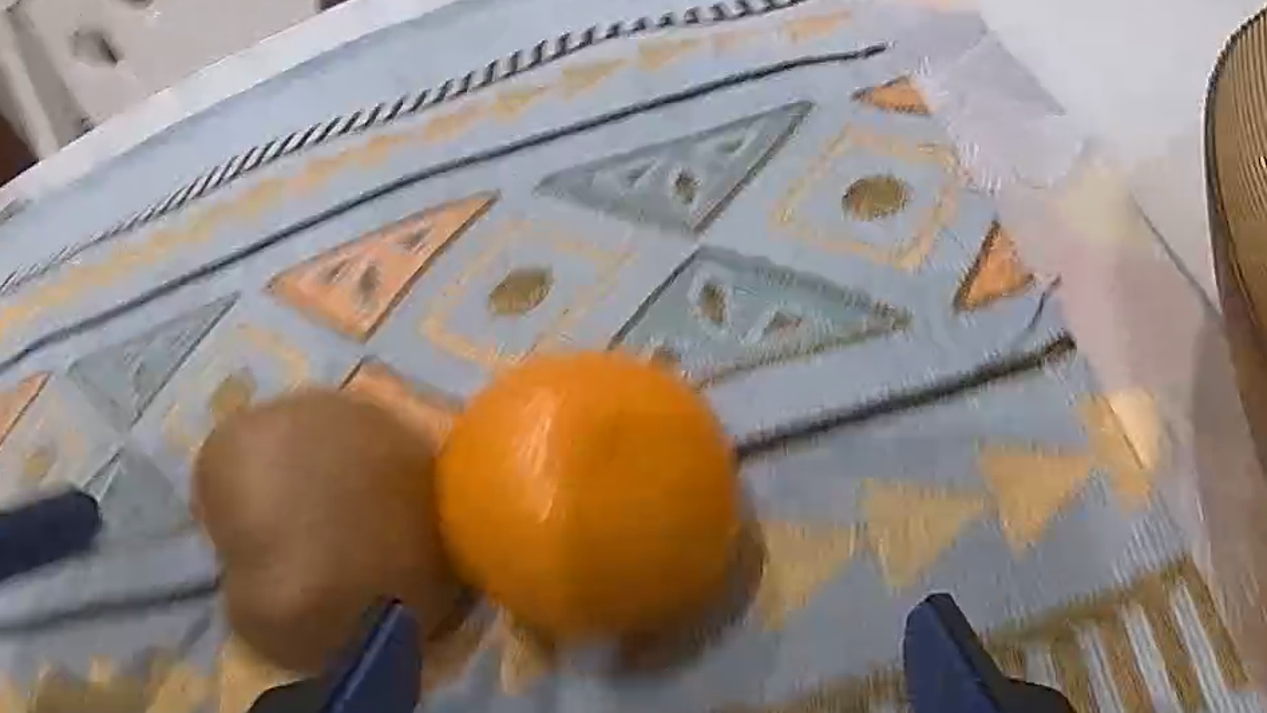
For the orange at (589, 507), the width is six centimetres.
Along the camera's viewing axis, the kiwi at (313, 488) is fifteen centimetres out.
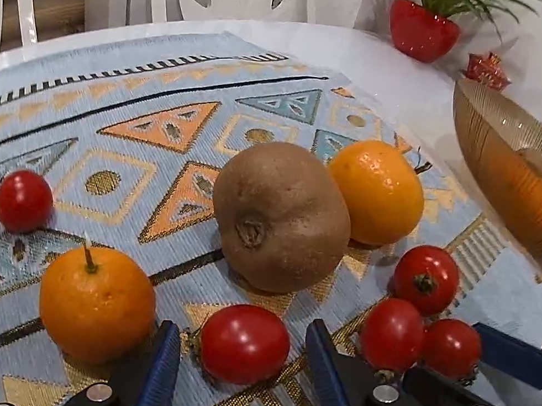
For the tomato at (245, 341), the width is three centimetres.
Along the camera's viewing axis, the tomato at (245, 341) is eleven centimetres out.
